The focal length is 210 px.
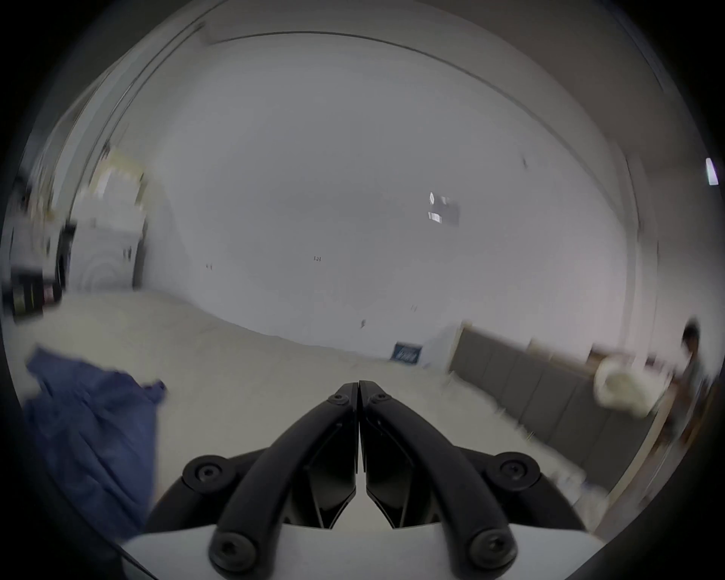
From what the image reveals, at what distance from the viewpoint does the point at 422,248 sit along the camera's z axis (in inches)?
48.39

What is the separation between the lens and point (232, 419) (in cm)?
38.2

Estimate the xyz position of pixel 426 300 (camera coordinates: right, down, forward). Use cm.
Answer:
(38.1, 6.1, 125.1)

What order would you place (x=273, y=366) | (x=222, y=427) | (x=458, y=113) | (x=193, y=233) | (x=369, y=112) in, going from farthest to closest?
(x=458, y=113)
(x=369, y=112)
(x=193, y=233)
(x=273, y=366)
(x=222, y=427)

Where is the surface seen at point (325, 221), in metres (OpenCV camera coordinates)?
(-0.208, -0.386, 1.149)

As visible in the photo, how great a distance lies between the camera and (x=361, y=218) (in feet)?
3.848

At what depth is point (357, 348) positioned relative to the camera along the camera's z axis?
3.962ft

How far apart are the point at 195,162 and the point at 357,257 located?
4.372 ft

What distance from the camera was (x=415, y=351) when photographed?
4.127ft

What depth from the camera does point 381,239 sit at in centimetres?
119.5

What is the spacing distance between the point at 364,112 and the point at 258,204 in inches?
36.95

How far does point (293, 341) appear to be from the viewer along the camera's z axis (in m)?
1.155

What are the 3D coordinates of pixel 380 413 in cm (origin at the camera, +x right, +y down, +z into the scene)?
(0.7, 4.8, 7.6)

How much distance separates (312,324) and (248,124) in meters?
1.409

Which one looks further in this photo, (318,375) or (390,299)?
(390,299)

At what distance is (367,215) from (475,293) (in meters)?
0.854

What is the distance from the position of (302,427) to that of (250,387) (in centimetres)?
61.4

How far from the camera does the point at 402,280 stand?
4.018 ft

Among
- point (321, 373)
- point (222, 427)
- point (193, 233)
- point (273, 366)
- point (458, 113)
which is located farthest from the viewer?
point (458, 113)

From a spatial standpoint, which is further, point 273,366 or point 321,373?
point 321,373

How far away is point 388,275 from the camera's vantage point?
121.2 centimetres

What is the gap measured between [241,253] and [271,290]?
28.2cm

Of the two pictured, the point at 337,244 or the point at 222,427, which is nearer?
the point at 222,427
